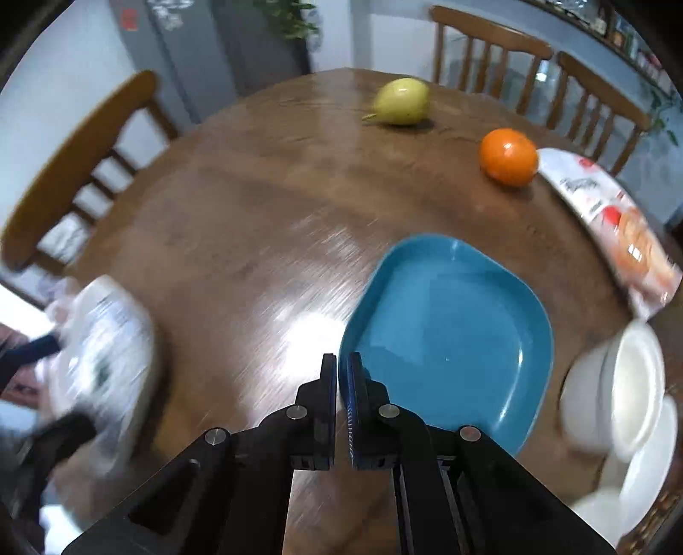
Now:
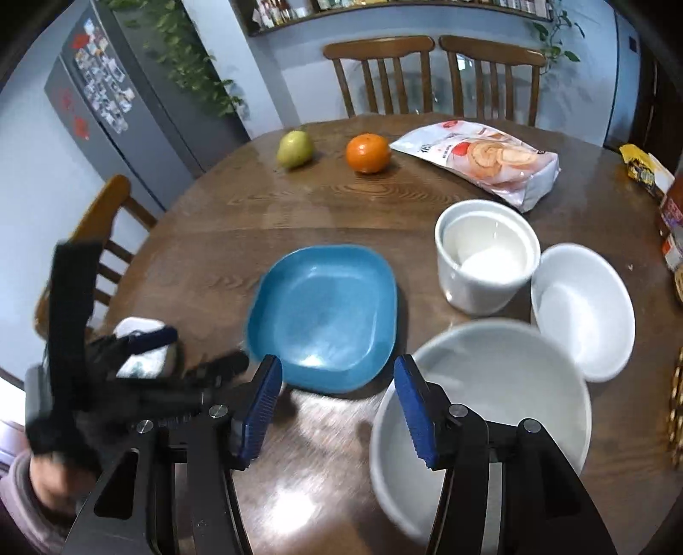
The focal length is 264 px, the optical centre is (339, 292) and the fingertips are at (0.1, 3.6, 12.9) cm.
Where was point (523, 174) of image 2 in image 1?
[660, 289]
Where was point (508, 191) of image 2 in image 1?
[640, 300]
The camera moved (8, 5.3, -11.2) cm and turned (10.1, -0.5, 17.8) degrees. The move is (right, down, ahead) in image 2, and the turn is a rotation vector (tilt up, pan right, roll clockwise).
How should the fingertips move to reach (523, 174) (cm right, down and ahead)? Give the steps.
Match in image 1: (660, 289)
Lens distortion: too large to triangulate
Depth ≈ 20.5 cm
Right of the camera ≈ 19.1 cm
Down from the camera ≈ -12.3 cm
Offset = (right, down, depth) − fingertips = (19.1, -12.3, 20.5) − (0.1, 3.6, 12.9) = (19.0, -15.9, 7.6) cm
Is that point where the fingertips would close? no
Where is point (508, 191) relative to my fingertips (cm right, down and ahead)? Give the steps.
Match in image 1: (640, 300)
Lens distortion: too large to triangulate
Depth ≈ 22.5 cm
Right of the camera ≈ 18.1 cm
Down from the camera ≈ -10.8 cm
Offset = (right, down, depth) − fingertips = (18.1, -10.8, 22.5) − (0.1, 3.6, 12.9) = (18.0, -14.4, 9.6) cm
Is that point where the fingertips would close? no
